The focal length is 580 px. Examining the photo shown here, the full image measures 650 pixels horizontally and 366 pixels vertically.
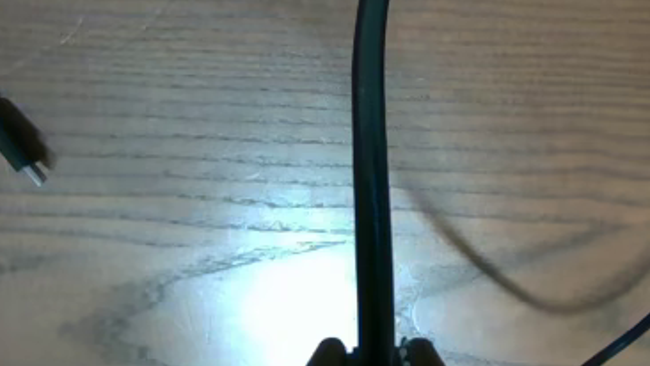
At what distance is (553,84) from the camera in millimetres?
209

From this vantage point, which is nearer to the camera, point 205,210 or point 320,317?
point 205,210

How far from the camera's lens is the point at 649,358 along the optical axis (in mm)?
263

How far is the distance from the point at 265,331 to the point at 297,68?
10.7cm

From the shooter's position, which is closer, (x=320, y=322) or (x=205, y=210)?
(x=205, y=210)

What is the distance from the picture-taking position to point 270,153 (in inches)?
8.21

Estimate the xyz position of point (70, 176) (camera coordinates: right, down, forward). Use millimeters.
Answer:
(-87, -2, 205)

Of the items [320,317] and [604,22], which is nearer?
[604,22]

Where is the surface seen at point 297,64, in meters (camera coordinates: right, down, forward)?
(-0.009, -0.040, 0.198)

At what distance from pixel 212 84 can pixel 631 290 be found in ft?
0.652

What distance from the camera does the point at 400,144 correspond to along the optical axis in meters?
0.212

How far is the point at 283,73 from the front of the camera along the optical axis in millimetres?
199

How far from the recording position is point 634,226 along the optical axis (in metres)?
0.235

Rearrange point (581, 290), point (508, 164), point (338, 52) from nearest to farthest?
point (338, 52) < point (508, 164) < point (581, 290)

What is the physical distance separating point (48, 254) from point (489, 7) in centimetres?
17.9

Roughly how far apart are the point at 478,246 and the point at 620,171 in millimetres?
66

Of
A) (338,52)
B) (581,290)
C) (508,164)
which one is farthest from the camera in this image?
(581,290)

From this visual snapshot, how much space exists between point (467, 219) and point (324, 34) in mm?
92

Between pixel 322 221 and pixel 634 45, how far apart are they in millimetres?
135

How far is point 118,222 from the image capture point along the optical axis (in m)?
0.213

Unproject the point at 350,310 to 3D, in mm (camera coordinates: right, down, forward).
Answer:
(11, 51, 236)

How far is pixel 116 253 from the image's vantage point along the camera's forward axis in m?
0.217

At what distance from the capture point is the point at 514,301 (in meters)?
0.243
